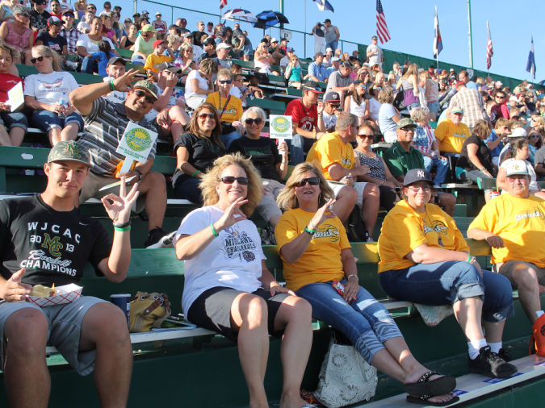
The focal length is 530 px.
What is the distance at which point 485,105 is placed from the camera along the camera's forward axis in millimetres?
12521

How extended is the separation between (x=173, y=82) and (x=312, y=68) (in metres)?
6.63

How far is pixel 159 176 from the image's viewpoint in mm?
4217

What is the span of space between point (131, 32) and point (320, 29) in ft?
24.7

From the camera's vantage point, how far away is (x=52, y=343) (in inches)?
91.5

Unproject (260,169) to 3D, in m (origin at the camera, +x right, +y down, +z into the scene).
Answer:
(-0.12, -0.34, 5.15)

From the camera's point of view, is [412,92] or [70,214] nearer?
[70,214]

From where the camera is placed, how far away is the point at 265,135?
624 centimetres

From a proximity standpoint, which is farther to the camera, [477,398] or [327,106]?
[327,106]

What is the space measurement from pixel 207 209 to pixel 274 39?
1196 centimetres

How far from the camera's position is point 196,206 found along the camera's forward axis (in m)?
4.77

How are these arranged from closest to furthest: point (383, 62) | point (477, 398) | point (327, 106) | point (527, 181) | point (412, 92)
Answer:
point (477, 398) → point (527, 181) → point (327, 106) → point (412, 92) → point (383, 62)

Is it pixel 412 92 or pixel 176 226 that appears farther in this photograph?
pixel 412 92

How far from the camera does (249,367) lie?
8.02 ft

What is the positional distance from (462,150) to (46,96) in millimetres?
5540

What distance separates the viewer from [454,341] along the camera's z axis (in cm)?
403

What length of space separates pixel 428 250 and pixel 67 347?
233cm

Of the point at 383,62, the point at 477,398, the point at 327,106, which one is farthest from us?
the point at 383,62

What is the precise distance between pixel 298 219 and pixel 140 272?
108 centimetres

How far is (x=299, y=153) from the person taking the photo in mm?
6242

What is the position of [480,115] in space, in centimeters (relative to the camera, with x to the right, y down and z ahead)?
(380, -161, 956)

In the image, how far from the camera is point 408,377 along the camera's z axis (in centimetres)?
285

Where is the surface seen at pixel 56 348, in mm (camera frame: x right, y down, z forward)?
(-942, 633, 2317)
